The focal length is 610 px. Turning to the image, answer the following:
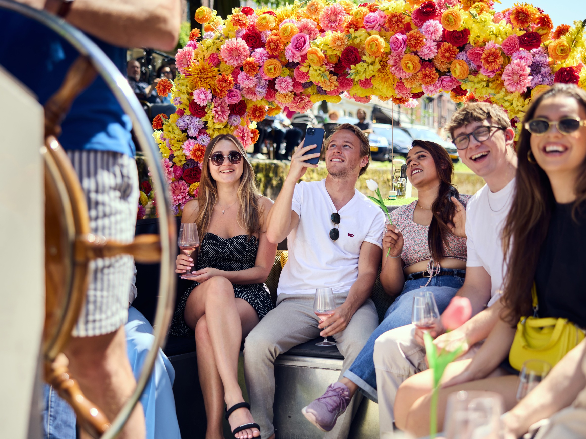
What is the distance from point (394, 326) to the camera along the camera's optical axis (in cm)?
319

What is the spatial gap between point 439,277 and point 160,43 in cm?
258

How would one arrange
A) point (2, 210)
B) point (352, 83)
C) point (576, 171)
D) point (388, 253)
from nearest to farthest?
point (2, 210) < point (576, 171) < point (388, 253) < point (352, 83)

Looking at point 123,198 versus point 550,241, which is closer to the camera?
point 123,198

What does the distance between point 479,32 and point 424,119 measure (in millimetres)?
47858

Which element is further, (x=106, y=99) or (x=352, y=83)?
(x=352, y=83)

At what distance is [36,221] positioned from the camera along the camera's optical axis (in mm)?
1288

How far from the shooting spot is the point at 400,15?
4.71 m

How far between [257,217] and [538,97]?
219 centimetres

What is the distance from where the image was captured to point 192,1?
11975mm

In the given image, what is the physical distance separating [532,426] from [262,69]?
3.86 m

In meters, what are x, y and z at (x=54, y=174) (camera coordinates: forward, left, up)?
(1.34, 0.52, 0.10)

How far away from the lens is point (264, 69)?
5.02 meters

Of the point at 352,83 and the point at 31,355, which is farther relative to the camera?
the point at 352,83

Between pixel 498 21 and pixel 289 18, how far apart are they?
5.58ft

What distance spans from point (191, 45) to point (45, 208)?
4273 millimetres

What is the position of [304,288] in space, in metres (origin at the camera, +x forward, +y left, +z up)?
(4.03, -0.07, -0.46)

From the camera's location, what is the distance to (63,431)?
9.00 ft

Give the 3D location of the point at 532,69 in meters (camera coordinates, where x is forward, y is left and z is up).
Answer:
(4.32, -1.72, 1.08)

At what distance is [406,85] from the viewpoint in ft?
15.8

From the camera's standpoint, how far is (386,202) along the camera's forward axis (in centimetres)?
498

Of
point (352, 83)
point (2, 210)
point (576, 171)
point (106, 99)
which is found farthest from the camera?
point (352, 83)

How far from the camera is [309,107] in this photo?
5.41 metres
